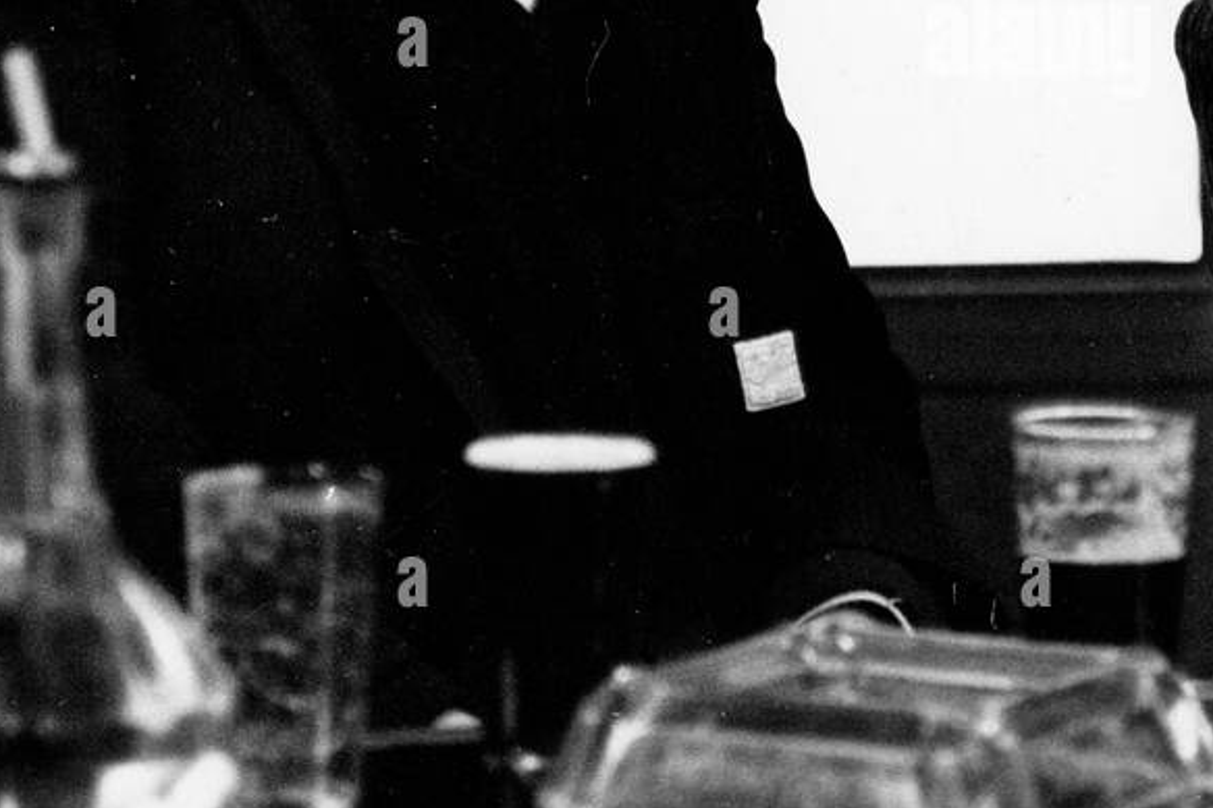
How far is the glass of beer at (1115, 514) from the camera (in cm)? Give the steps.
Edges: (1106, 403), (1107, 645)
Physical size ~ 18.4 cm
Apparent size = sqrt((1107 - 1106)**2 + (645 - 403)**2) = 242 px
Focal length ~ 3280 px
Distance from the camera = focal length * physical size / apparent size = 3280 * 18.4 / 242 = 249.4 cm
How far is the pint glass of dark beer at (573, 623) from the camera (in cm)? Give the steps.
Edges: (505, 433), (537, 770)
Physical size ~ 14.4 cm
Apparent size = sqrt((537 - 505)**2 + (770 - 433)**2) = 339 px
Distance from the camera = focal length * physical size / apparent size = 3280 * 14.4 / 339 = 139.3 cm
